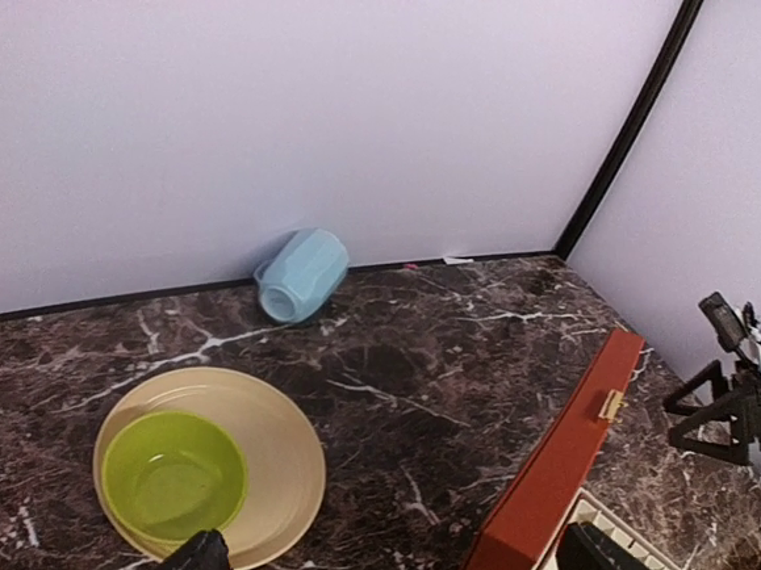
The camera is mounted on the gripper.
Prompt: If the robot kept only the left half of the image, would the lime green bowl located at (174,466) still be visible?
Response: yes

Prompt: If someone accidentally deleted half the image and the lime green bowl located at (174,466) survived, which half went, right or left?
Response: right

